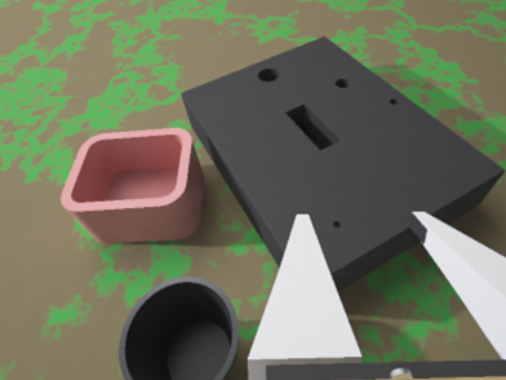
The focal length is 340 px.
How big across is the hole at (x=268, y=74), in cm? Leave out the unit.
1.8
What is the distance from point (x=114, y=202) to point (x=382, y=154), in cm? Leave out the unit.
16.6
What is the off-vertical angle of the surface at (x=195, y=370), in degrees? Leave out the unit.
90
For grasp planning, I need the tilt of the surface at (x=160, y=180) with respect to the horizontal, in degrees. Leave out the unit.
0
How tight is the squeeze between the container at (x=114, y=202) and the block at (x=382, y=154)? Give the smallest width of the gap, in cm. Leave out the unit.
1.1
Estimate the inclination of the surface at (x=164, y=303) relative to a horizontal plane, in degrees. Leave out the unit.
82
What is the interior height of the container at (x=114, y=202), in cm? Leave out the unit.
3.6
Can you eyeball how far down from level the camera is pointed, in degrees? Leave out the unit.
54
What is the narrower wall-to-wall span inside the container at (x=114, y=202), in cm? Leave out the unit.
5.2
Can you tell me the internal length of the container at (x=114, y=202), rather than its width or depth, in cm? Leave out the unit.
6.6
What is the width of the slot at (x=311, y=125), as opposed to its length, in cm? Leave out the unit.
1.6
